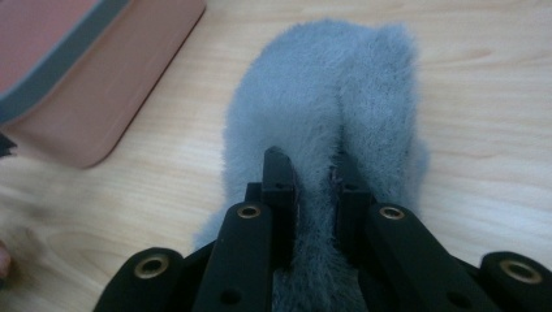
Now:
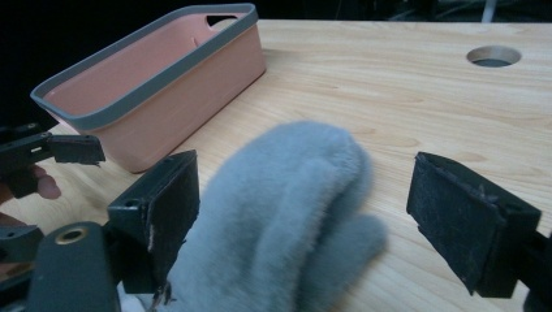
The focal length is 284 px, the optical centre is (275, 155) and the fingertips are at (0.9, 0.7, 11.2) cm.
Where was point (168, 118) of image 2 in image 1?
[110, 87]
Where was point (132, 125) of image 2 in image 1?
[64, 105]
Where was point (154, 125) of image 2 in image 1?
[94, 100]
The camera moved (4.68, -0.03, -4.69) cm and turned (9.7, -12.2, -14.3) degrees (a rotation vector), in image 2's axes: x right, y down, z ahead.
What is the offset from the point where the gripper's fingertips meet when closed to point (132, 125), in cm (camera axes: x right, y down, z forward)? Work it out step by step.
Same point in image 1: (64, 105)
Lens distortion: small
Without the rotation = (64, 105) rotated by (-9.7, 12.2, 14.3) degrees = (160, 120)
Parallax in x = 160 - 132 = 28 px
Pixels from centre = 160 - 275 = -115 px
Depth = (focal length · move right - pixels from centre · move ahead) / parallax = (284 · 4.68 - (-115) · (-4.69)) / 28 = (1329.12 - 539.35) / 28 = 789.77 / 28 = 28.2 cm
Right of the camera = (x - centre x) · depth / focal length = (132 - 275) · 28.2 / 284 = -14.2 cm
Down from the camera = (y - centre y) · depth / focal length = (125 - 155) · 28.2 / 284 = -3.0 cm
Offset = (right, down, depth) - fingertips = (-14.2, -3.0, 28.2) - (0.9, 0.7, 11.2) = (-15.1, -3.7, 17.0) cm
Between the fingers? no
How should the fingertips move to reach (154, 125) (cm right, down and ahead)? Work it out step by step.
Same point in image 1: (94, 100)
Lens distortion: small
Without the rotation = (94, 100) rotated by (-9.7, 12.2, 14.3) degrees = (184, 121)
Parallax in x = 184 - 154 = 30 px
Pixels from centre = 184 - 275 = -91 px
Depth = (focal length · move right - pixels from centre · move ahead) / parallax = (284 · 4.68 - (-91) · (-4.69)) / 30 = (1329.12 - 426.79) / 30 = 902.33 / 30 = 30.1 cm
Right of the camera = (x - centre x) · depth / focal length = (154 - 275) · 30.1 / 284 = -12.8 cm
Down from the camera = (y - centre y) · depth / focal length = (125 - 155) · 30.1 / 284 = -3.2 cm
Offset = (right, down, depth) - fingertips = (-12.8, -3.2, 30.1) - (0.9, 0.7, 11.2) = (-13.7, -3.9, 18.9) cm
Between the fingers? no
